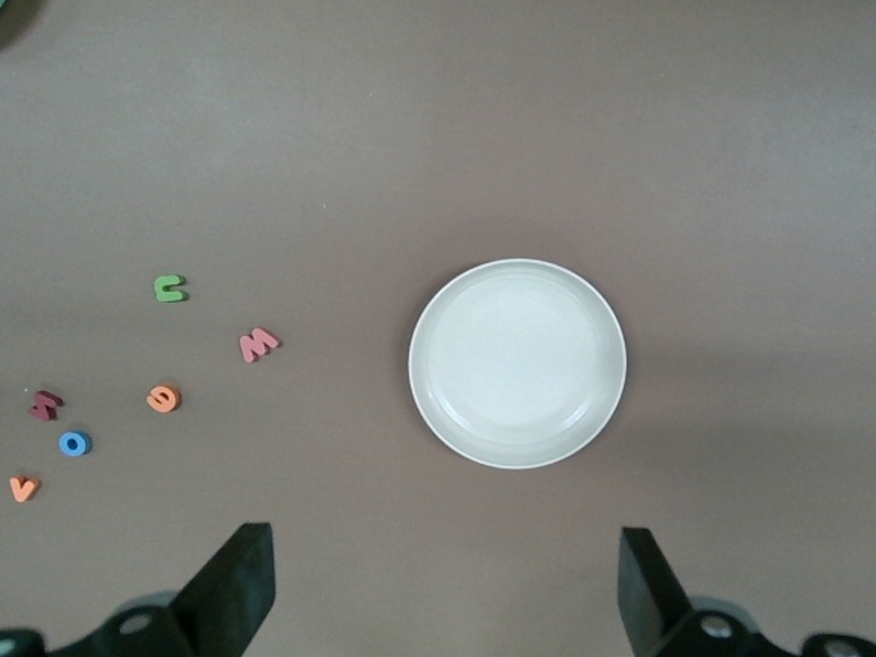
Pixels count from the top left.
Could a parallel gripper set to 40 centimetres close around the beige plate located at (517, 364)?
yes
